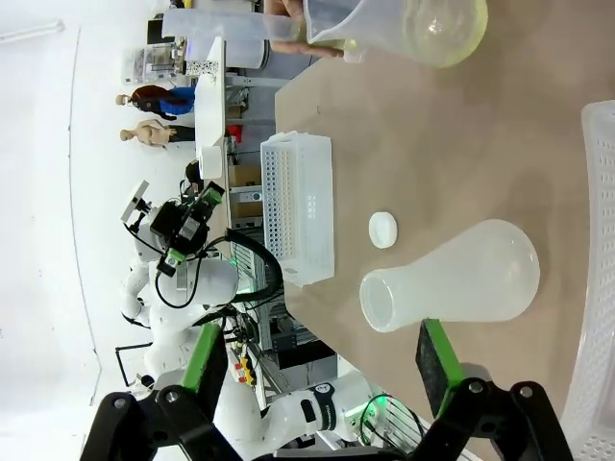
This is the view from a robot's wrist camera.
How far away from the viewer does the flask at x=452, y=279 sit? Give it in metres.
0.25 m
Tell me the distance between the camera and the spot at x=220, y=426. Give it in metres.
0.68 m
Please tell me the depth of the spot at x=536, y=427 as seen from the camera. Give it in metres.
0.08 m
Estimate the distance that separates the spot at x=220, y=426 and the flask at x=452, y=279. Give it in metres.
0.67 m
